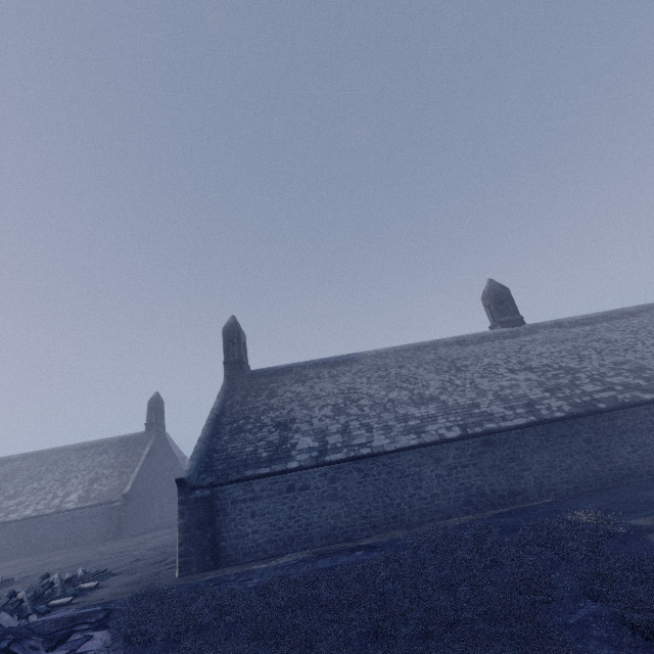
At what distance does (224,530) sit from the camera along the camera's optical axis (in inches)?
493

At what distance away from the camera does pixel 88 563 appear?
1792 cm

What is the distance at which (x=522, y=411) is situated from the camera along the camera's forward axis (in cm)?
1456

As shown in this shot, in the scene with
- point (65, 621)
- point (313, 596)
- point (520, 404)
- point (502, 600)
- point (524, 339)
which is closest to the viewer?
point (502, 600)

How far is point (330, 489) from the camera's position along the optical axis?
514 inches

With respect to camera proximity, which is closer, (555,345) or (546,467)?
(546,467)

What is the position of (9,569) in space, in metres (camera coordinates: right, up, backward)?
(-20.44, -15.63, -21.06)

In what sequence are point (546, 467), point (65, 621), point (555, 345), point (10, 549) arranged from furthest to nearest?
point (10, 549) > point (555, 345) > point (546, 467) > point (65, 621)

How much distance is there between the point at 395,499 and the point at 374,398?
16.6 ft

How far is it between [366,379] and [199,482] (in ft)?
32.0

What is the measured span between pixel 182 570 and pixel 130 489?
20.2m

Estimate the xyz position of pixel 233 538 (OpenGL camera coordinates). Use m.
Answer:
(-3.56, -8.03, -12.44)

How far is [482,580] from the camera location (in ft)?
20.8

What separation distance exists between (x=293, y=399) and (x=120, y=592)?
32.4 ft

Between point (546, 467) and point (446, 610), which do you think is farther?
point (546, 467)

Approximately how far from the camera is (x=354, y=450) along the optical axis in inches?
538

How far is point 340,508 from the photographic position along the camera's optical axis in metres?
12.8

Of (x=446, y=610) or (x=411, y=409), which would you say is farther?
(x=411, y=409)

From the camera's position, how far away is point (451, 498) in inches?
509

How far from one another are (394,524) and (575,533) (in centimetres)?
642

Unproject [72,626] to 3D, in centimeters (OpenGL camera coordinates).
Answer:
(-626, -737, -803)

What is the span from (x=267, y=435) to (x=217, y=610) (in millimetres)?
7902

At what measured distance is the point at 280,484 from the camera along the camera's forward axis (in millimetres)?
13117
